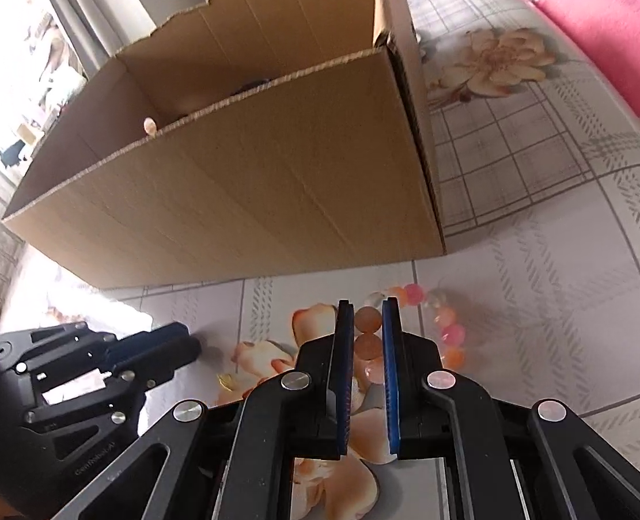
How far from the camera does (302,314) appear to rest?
181 mm

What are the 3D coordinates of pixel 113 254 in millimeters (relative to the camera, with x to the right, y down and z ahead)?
(-131, -1, 196)

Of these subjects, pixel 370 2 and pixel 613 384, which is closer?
pixel 613 384

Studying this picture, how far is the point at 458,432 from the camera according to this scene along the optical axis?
61 millimetres

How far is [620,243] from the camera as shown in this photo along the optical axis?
4.19 inches

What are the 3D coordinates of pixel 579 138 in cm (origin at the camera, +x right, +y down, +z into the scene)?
(12.9, -6.0, 13.5)

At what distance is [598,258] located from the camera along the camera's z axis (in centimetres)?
11.2

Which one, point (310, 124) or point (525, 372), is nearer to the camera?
point (310, 124)

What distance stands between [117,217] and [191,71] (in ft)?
0.751

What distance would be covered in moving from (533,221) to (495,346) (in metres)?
0.059

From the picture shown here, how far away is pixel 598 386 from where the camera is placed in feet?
0.310

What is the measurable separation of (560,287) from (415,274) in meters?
0.068

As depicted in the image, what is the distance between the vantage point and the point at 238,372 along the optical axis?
0.181 m

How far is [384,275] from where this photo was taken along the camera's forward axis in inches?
6.72

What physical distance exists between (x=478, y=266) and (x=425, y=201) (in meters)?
0.047

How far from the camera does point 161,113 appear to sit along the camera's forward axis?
1.171ft

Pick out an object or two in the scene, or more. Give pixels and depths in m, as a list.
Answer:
- open cardboard box (260, 170): 0.114 m

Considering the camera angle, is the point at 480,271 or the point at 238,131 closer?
the point at 238,131
